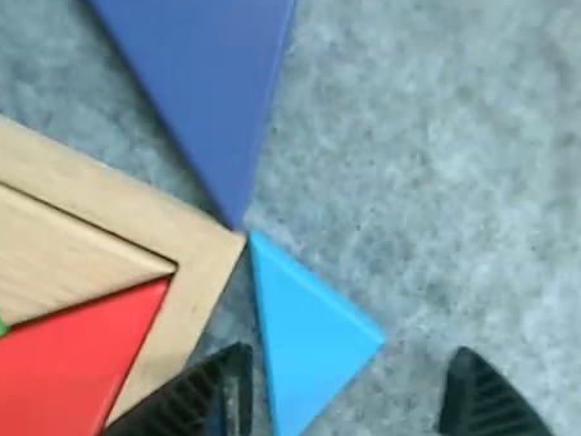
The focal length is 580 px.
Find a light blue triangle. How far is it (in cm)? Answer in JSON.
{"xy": [305, 330], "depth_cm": 11.4}
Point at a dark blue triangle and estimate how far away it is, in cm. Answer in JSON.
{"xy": [190, 46], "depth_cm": 10.0}
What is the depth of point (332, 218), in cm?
11.8
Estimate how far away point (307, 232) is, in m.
0.118
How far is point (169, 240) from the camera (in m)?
0.109
